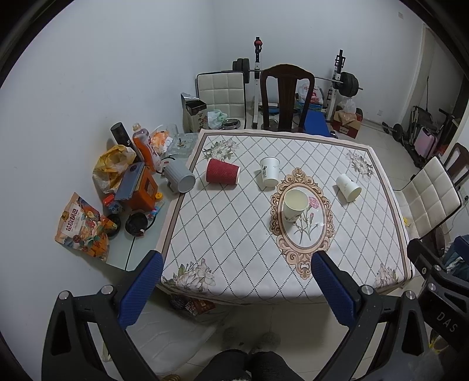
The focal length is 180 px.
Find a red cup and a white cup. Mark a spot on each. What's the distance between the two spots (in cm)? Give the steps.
Red cup: pixel (222, 171), depth: about 60.5 cm
White cup: pixel (270, 171), depth: about 60.6 cm
Offset in the image plane: about 16.3 cm
Depth offset = 60.6 - 60.5 = 0.1 cm
Straight-line distance = sqrt(offset in the image plane^2 + depth offset^2) = sqrt(16.3^2 + 0.1^2) = 16.3 cm
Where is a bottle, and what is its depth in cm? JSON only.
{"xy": [144, 146], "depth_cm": 61.0}
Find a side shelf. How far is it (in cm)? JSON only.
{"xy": [141, 249], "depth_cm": 52.4}
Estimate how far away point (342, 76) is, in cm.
152.5
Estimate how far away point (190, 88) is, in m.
1.22
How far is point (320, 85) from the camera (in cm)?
194.4
